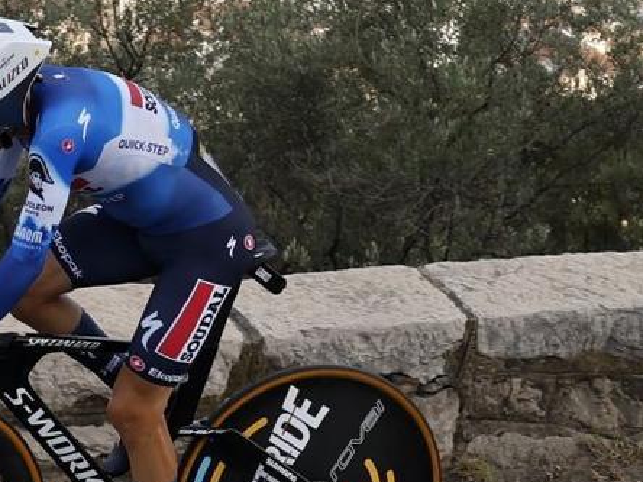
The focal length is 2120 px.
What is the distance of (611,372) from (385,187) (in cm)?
797

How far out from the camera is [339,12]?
1504 centimetres

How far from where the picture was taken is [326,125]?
14.7 meters

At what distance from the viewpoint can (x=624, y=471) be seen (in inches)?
241

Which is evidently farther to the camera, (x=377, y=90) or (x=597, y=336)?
(x=377, y=90)

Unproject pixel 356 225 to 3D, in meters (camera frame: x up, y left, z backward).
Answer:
(0.11, -0.24, -14.39)

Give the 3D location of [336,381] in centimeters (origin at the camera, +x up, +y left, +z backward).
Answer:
(-35, -4, -520)

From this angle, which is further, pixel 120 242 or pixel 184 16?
pixel 184 16

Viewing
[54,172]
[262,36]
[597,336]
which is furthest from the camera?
[262,36]

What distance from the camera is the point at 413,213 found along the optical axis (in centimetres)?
1411

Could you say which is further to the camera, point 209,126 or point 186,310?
point 209,126

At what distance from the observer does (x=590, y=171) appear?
634 inches

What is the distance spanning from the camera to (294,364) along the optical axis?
568 cm

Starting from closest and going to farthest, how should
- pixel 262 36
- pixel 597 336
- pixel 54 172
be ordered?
pixel 54 172, pixel 597 336, pixel 262 36

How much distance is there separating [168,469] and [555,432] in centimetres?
152

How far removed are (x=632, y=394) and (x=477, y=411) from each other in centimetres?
48

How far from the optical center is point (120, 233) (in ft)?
16.4

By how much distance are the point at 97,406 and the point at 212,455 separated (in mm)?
530

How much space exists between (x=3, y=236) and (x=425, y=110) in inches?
115

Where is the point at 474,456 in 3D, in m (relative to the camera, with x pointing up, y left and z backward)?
(-0.61, -0.43, -6.01)

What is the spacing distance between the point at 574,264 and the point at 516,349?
484mm

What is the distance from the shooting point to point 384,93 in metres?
14.4

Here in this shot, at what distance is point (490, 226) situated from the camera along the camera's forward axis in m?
14.0
